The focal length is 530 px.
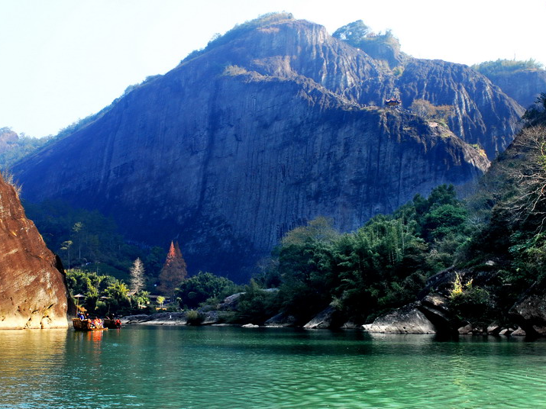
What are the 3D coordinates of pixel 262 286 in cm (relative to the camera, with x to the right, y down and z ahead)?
(-137, 1049, 6824)

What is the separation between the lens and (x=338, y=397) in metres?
9.79

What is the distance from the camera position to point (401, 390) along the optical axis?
10540mm

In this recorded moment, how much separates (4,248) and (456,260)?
29275 millimetres

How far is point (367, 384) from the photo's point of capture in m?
11.3

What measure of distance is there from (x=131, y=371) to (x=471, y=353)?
1065 cm

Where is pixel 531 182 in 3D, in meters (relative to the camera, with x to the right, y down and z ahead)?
(12.36, -1.04, 25.66)

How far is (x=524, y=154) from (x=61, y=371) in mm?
41357

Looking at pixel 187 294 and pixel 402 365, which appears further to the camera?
pixel 187 294

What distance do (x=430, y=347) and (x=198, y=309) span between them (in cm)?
5127

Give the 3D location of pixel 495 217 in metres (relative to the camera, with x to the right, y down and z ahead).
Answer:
(12.64, 0.76, 30.35)

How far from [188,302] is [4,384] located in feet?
217

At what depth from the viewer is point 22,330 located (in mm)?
35082

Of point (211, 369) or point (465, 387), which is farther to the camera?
point (211, 369)

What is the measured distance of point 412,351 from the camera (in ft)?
61.6

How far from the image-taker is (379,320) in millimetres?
33168

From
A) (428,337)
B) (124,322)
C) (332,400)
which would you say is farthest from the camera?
(124,322)

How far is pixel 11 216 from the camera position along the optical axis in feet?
127

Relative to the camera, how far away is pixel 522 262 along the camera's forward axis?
25656mm

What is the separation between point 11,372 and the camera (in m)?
13.6

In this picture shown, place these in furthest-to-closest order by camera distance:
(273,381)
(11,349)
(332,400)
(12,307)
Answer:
(12,307) > (11,349) > (273,381) > (332,400)

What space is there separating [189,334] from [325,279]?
12675 mm
